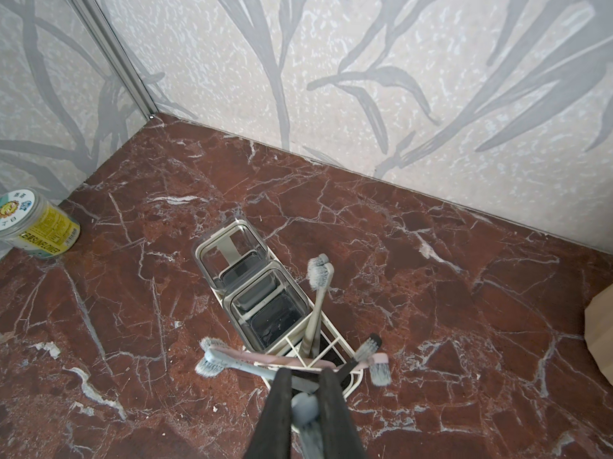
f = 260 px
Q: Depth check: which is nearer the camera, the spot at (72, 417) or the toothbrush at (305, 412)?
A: the toothbrush at (305, 412)
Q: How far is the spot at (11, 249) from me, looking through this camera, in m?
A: 0.461m
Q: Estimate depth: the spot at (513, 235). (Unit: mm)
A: 416mm
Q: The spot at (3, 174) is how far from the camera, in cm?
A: 46.9cm
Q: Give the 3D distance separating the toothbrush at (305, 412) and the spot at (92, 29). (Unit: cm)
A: 73.1cm
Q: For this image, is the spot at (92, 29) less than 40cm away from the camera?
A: no
